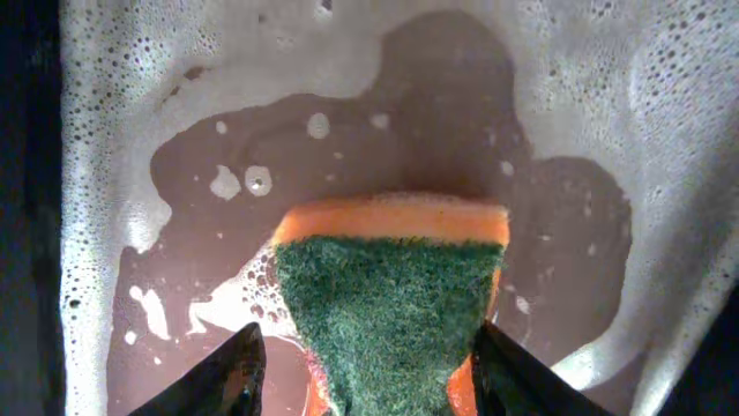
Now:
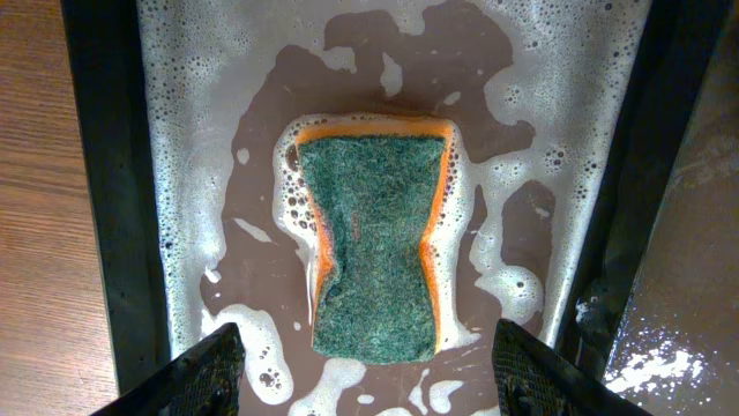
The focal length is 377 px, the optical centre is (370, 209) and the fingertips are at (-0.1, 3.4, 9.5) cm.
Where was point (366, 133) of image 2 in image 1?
[379, 235]
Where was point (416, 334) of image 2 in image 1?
out of view
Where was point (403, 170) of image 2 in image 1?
[436, 298]
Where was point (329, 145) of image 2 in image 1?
[322, 251]
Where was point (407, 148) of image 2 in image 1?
[443, 267]
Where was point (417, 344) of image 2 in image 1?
out of view
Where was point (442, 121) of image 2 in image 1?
[494, 209]
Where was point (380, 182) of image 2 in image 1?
[400, 312]
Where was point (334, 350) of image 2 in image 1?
out of view
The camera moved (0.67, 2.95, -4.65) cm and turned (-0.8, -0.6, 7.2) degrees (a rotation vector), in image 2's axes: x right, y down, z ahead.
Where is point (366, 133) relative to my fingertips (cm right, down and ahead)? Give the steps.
Match in image 1: (379, 235)
Lens distortion: small
With the camera's turn undone = (379, 235) rotated by (0.8, 0.6, -7.2) degrees = (386, 228)
Disparity in y = 228 - 133 = 95 px
Pixels from centre = 228 - 209 = 19 px
Depth = (focal length * move down - pixels from centre * move ahead) / disparity = (377 * 2.95 - 19 * (-4.65)) / 95 = (1112.15 - (-88.35)) / 95 = 1200.5 / 95 = 12.6 cm
Right of the camera = (x - centre x) * depth / focal length = (366 - 370) * 12.6 / 377 = -0.1 cm
Down from the camera = (y - centre y) * depth / focal length = (133 - 209) * 12.6 / 377 = -2.5 cm
Offset = (right, down, depth) - fingertips = (-0.1, -2.5, 12.6) - (-0.1, 3.4, 9.5) = (0.0, -5.9, 3.1) cm
If I closed now, would that point be between the fingertips? no
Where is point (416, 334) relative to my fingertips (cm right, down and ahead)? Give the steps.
Match in image 1: out of view, so can't triangulate
Depth by eye: about 14.4 cm
Right of the camera = (x - centre x) * depth / focal length = (416 - 370) * 14.4 / 377 = 1.8 cm
Down from the camera = (y - centre y) * depth / focal length = (334 - 209) * 14.4 / 377 = 4.8 cm
Offset = (right, down, depth) - fingertips = (1.8, 4.8, 14.4) - (-0.1, 3.4, 9.5) = (1.9, 1.4, 4.9) cm
If I closed now, would that point be between the fingertips? no
